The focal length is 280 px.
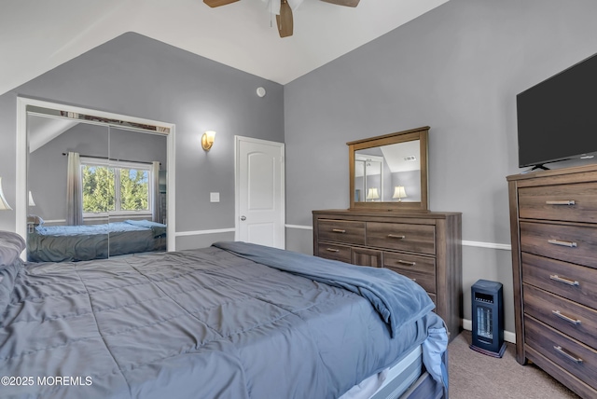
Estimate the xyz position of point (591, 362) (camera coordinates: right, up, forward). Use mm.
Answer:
(1542, -856, 1469)

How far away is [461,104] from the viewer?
258 centimetres

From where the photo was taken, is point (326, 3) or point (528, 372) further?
point (326, 3)

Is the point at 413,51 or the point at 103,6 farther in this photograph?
the point at 413,51

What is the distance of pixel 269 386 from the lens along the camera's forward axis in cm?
80

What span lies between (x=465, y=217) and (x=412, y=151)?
0.80 meters

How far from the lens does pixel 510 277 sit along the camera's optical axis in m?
2.29

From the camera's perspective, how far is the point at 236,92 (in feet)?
12.7

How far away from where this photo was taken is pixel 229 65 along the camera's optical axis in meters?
3.79

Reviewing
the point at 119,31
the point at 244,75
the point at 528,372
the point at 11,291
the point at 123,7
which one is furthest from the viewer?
the point at 244,75

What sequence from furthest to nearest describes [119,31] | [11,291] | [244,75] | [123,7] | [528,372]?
[244,75] → [119,31] → [123,7] → [528,372] → [11,291]

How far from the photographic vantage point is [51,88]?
261 centimetres

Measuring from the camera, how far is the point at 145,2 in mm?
2652

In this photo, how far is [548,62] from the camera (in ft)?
6.97

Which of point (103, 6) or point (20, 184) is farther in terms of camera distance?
point (20, 184)

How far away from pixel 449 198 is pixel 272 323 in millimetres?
2317

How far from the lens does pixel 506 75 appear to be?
2318 mm

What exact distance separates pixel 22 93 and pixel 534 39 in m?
4.32

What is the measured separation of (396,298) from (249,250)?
3.89 ft

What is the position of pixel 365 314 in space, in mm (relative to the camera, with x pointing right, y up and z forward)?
(276, -476, 1154)

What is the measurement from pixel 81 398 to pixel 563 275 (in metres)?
2.24

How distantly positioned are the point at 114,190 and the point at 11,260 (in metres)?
1.75

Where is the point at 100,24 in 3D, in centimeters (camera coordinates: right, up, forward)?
(-166, 147, 235)
